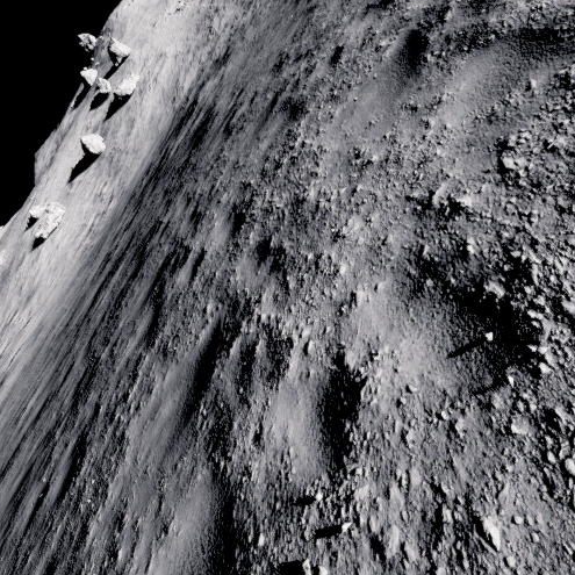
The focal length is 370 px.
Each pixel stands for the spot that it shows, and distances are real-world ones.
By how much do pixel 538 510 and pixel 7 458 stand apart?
38.9 feet

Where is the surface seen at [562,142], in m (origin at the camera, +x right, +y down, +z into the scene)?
(1.59, -0.84, 1.97)

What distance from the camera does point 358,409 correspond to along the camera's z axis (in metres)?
2.23

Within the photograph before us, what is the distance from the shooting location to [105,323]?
30.2 ft

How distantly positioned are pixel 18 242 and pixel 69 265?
18885mm

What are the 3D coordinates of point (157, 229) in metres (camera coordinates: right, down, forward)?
(-3.50, -1.63, 10.37)

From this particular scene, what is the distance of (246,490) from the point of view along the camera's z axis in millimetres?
2608

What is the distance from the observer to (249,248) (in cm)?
460

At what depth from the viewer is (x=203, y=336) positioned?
435 cm

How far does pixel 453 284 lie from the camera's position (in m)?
2.11

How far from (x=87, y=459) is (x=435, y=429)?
16.4 feet

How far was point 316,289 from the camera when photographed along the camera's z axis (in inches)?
122

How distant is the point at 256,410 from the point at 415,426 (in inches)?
54.5

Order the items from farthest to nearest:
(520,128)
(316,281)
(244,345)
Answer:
(244,345), (316,281), (520,128)

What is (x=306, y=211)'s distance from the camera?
3.91 m

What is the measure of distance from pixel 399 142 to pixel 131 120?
41.2 meters

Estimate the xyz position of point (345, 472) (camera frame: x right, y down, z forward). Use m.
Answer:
(0.33, 1.00, 2.10)

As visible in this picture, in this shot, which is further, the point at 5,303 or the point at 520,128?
the point at 5,303

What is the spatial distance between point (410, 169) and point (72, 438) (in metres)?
6.45

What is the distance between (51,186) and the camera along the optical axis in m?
45.8

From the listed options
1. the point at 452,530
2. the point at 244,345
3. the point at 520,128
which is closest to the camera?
the point at 452,530

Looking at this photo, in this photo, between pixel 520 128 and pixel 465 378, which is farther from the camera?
pixel 520 128

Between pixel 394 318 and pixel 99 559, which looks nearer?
pixel 394 318
